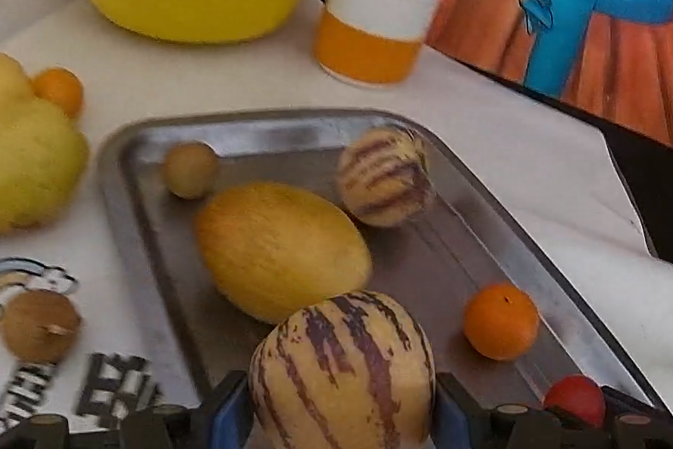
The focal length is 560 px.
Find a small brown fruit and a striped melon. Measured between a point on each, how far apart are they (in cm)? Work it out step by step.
Small brown fruit: at (38, 327), depth ≈ 16.4 cm
Striped melon: at (345, 375), depth ≈ 11.8 cm
Difference across the image ≈ 10.0 cm
Depth difference = 16.4 - 11.8 = 4.6 cm
Distance = √(difference across the image² + depth difference²) = √(10.0² + 4.6²) = 11.0 cm
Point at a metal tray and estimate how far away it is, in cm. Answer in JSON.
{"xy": [463, 245], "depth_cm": 29.5}
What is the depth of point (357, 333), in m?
0.123
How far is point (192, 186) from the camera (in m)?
0.254
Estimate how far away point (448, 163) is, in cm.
32.8
